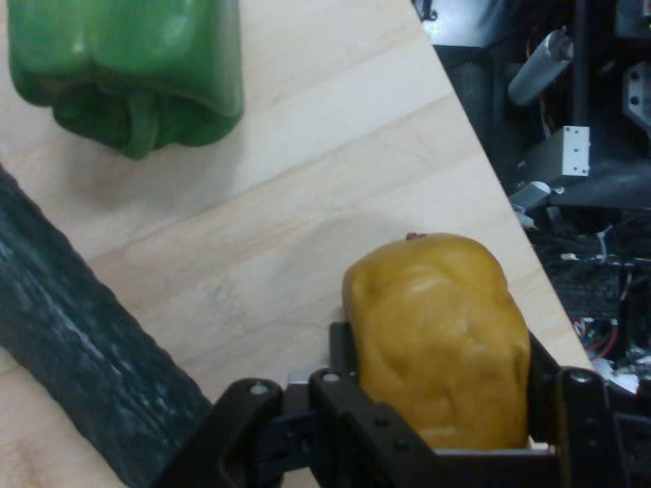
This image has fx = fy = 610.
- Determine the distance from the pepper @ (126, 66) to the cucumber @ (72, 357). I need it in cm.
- 8.8 cm
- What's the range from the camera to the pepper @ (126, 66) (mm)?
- 165 mm
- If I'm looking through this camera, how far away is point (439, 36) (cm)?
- 68.2 cm
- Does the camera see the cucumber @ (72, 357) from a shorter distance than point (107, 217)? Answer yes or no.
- yes
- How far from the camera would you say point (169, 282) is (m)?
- 0.225 m
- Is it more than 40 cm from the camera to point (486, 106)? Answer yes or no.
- yes
